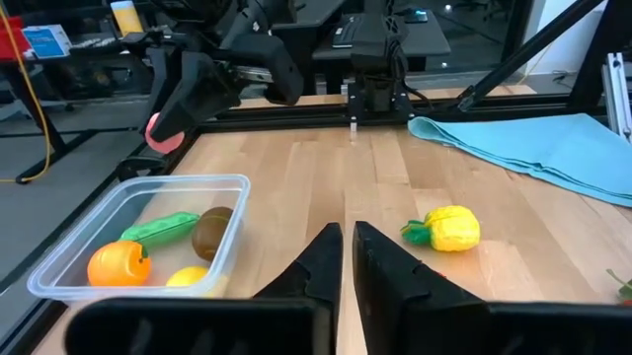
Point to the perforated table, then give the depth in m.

no perforated table visible

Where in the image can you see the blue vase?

can't see any blue vase

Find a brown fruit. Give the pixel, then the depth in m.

column 211, row 230, 0.339 m

